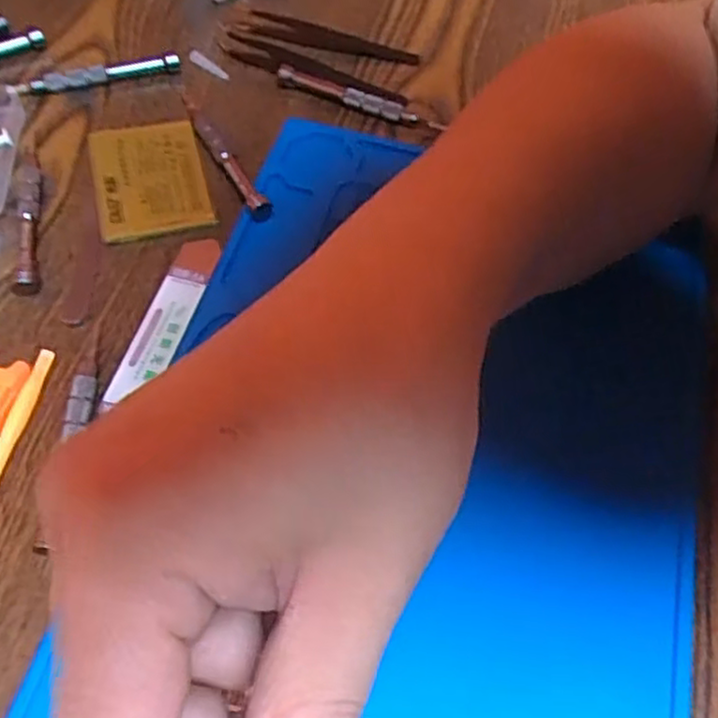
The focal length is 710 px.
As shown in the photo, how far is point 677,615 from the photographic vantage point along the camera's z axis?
273 mm

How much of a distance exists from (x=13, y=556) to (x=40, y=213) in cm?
17.0

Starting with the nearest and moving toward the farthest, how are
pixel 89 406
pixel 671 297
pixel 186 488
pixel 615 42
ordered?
1. pixel 186 488
2. pixel 615 42
3. pixel 89 406
4. pixel 671 297

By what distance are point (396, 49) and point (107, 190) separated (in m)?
0.198

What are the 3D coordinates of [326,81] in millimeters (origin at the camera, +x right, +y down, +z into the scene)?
(-18, -157, 404)

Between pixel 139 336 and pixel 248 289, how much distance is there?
5.5cm

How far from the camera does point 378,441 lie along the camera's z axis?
140mm

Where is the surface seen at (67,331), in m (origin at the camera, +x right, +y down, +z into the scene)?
(-0.133, -0.013, 0.326)

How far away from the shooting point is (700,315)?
343 millimetres

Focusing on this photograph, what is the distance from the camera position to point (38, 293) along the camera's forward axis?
33.4 cm

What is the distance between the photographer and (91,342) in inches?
12.74

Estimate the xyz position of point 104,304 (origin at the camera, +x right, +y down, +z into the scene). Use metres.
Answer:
(-0.119, -0.026, 0.334)

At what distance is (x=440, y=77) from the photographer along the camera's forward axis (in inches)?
16.62

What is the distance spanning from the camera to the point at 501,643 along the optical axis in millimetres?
264

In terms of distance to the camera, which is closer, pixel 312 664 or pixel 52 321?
pixel 312 664

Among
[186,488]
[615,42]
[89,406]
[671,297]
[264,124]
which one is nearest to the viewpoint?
[186,488]

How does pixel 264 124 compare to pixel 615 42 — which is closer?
pixel 615 42

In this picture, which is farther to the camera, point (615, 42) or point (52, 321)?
point (52, 321)

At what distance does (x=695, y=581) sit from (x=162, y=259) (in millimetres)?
275

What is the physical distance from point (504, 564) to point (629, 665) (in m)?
0.057

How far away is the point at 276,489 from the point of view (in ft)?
0.422

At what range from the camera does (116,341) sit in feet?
1.064

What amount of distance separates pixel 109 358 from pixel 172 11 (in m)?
0.257
